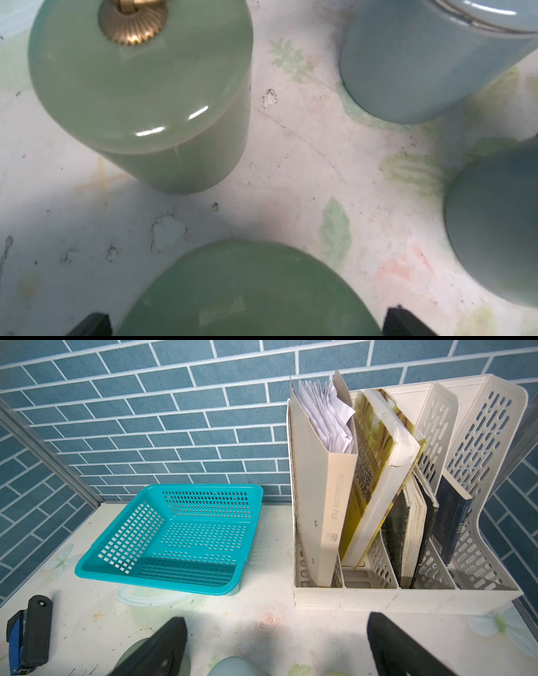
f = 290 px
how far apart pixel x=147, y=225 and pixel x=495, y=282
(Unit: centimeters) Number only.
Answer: 18.0
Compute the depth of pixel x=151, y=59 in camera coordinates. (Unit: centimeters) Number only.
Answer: 8.4
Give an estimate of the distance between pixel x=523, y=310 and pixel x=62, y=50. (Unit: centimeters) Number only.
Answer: 23.7
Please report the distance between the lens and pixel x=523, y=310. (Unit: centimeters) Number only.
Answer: 16.6
